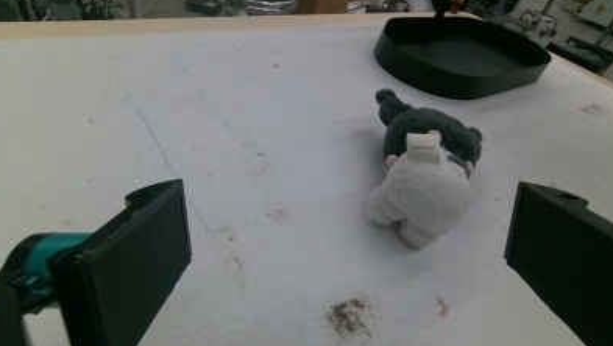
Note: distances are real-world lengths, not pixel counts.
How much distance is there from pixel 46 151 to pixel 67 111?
0.044 m

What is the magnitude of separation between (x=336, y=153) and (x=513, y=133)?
211 millimetres

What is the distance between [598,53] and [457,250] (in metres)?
2.512

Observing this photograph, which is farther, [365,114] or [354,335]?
[365,114]

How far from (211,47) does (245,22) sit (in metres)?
0.091

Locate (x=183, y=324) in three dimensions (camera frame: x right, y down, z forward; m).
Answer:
(-0.056, 0.069, 0.153)

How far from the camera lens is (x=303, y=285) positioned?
7.01 inches

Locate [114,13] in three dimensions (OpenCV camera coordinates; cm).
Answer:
(-94.2, -78.5, 167.8)

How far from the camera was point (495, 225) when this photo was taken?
0.239 metres

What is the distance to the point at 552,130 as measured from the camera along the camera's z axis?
37.2 centimetres

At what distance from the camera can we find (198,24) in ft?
1.292

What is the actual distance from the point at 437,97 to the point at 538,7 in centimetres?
359.8

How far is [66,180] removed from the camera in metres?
0.198

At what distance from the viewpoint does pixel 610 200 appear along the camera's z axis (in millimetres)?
291

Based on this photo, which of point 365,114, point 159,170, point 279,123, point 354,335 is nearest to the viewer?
point 354,335

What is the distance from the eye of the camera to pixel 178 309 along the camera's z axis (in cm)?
15.7

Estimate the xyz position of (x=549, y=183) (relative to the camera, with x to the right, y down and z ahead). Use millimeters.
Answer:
(215, 9, 293)

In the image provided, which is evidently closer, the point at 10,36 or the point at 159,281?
the point at 159,281

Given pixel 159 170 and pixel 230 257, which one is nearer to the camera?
pixel 230 257

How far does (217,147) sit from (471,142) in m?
0.176

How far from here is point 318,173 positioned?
0.244 metres

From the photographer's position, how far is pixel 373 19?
529 millimetres

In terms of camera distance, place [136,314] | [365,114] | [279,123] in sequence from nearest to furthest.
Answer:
[136,314] < [279,123] < [365,114]
